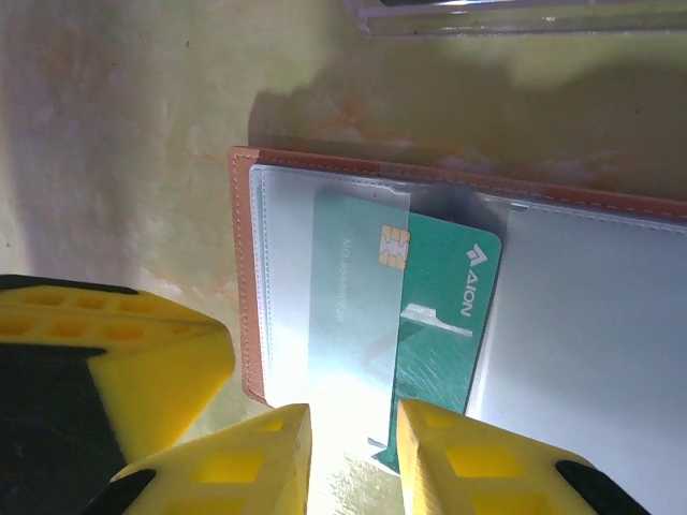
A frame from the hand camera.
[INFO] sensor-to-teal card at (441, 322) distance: 10.8 cm
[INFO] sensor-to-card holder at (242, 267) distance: 16.6 cm
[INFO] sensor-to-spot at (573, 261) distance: 8.7 cm
